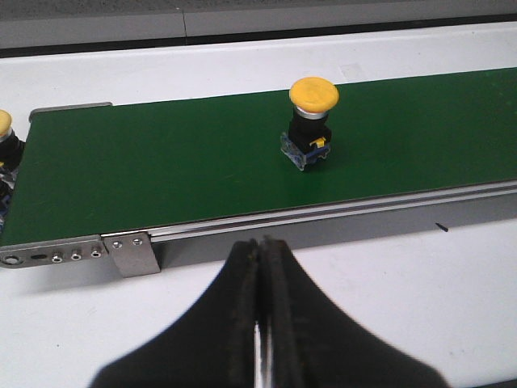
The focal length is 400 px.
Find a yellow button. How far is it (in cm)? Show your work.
Position in the image: (315, 94)
Edges: (289, 94), (338, 94)
Size in the image = 338 - 289 = 49 px
Actual size: about 3.7 cm
Distance = focal length * actual size / size in the image = 400 * 3.7 / 49 = 30.2 cm
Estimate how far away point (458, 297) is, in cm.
35.6
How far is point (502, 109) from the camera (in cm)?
40.4
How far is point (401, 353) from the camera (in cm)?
6.4
